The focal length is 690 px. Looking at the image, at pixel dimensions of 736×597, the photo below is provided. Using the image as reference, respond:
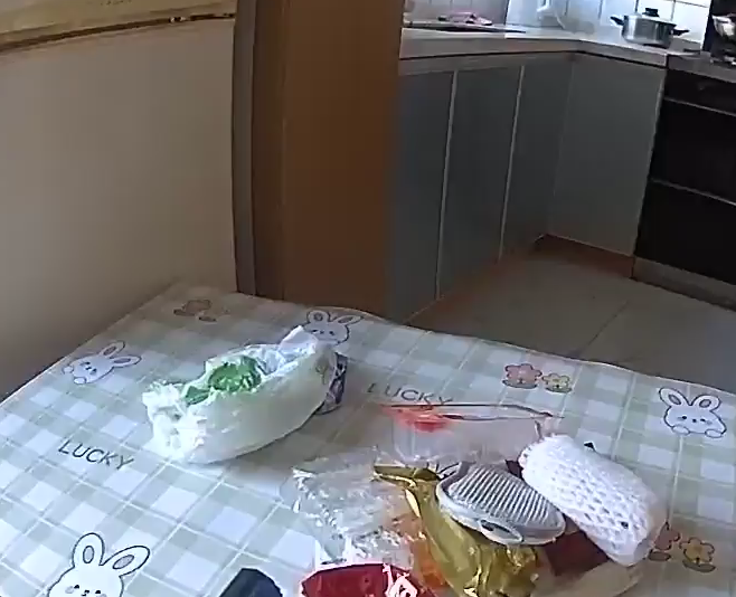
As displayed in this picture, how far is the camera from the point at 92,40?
0.811 meters

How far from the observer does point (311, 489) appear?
21.82 inches

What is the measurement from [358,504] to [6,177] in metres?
0.613

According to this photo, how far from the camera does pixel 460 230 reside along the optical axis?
6.137 ft

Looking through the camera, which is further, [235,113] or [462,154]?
[462,154]

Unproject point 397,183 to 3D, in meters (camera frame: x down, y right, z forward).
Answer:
(-0.260, 0.061, 1.563)

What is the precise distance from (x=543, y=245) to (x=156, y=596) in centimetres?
211.2

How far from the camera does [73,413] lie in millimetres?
722

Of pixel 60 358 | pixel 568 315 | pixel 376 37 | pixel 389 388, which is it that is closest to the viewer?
pixel 389 388

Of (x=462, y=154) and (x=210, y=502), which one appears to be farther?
(x=462, y=154)

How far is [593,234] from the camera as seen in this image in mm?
2327

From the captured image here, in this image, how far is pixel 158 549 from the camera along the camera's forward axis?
540 mm

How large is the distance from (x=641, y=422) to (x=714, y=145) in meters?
1.618

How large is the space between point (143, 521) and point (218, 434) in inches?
4.15

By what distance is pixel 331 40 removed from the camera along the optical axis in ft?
3.619

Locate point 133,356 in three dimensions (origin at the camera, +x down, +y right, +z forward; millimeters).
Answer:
(63, -300, 835)

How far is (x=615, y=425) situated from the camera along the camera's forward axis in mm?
688

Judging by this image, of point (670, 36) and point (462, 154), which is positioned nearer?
point (462, 154)

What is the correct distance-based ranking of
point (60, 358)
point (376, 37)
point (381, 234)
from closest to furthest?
point (60, 358) < point (376, 37) < point (381, 234)

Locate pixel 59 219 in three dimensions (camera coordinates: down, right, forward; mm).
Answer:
(-113, -420, 857)

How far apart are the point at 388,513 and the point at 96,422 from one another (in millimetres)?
380

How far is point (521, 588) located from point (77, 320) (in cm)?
72.2

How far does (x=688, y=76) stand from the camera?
1935mm
